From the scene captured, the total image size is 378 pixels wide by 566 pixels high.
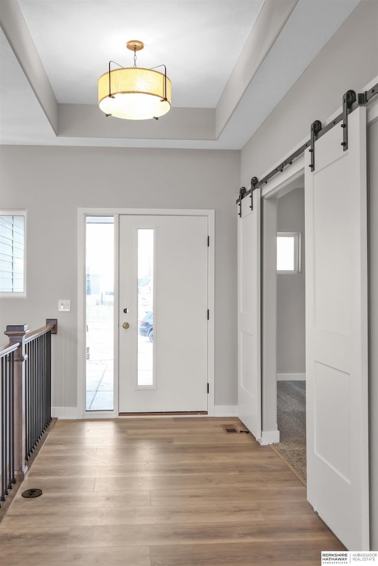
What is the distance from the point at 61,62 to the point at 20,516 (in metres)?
3.03

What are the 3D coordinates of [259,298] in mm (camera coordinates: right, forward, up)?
(587, 3830, -125)

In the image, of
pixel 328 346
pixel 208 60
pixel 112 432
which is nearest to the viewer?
pixel 328 346

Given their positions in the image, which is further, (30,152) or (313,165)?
(30,152)

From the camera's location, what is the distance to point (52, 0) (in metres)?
2.63

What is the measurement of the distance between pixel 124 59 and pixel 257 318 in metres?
2.24

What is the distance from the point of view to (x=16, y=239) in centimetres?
455

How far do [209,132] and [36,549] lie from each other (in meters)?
3.54

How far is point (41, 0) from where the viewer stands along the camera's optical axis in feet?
8.63

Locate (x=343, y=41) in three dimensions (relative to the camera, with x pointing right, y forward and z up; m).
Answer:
(0.78, 2.32, 1.22)

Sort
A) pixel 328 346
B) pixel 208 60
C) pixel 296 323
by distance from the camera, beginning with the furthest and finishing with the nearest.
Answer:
1. pixel 296 323
2. pixel 208 60
3. pixel 328 346

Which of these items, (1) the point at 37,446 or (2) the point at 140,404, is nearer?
(1) the point at 37,446

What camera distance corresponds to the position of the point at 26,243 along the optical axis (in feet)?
14.7

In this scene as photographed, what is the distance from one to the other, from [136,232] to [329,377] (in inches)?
108

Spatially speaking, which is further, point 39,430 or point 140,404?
point 140,404

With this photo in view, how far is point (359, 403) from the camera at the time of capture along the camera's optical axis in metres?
2.03

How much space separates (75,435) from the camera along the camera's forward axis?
13.1 ft

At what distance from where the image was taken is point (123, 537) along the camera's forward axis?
2363 millimetres

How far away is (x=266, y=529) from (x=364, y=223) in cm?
167

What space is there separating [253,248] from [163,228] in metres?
1.08

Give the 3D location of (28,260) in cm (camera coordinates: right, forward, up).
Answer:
(-156, 449, 22)

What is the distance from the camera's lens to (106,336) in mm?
6480

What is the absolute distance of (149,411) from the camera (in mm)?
4598
